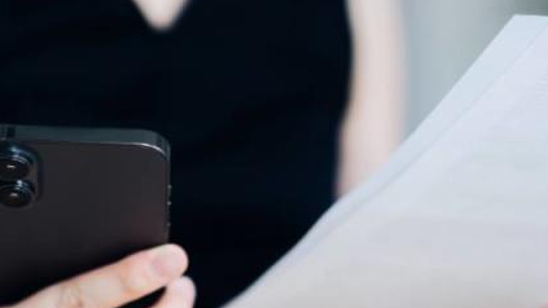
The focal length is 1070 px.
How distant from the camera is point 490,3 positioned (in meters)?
2.65

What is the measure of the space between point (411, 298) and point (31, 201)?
9.9 inches

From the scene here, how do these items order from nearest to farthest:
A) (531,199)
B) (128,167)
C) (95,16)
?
(128,167) → (531,199) → (95,16)

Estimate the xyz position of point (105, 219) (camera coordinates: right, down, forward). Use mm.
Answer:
(-74, 29, 469)

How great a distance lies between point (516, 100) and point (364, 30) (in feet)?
1.79

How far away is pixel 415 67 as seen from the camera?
2638mm

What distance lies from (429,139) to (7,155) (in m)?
0.19

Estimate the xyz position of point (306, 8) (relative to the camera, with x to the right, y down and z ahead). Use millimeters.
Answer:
(29, -131, 975)

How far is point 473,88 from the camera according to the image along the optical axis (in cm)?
48

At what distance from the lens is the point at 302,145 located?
3.05 ft

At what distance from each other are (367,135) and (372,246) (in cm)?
45

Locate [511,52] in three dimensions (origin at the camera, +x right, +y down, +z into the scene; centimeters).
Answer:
(10, -4, 47)

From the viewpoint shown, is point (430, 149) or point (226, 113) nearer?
point (430, 149)

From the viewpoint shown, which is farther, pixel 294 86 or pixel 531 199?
pixel 294 86

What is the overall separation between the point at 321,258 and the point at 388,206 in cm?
5

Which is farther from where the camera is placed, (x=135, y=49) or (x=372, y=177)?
(x=135, y=49)

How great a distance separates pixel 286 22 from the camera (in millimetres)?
956

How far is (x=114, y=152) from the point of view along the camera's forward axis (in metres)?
0.45

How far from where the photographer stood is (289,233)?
0.87m

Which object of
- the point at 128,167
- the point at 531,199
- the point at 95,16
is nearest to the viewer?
the point at 128,167

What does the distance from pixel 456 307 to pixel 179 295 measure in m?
0.22

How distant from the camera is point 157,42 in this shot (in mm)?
869

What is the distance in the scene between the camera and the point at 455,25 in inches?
103
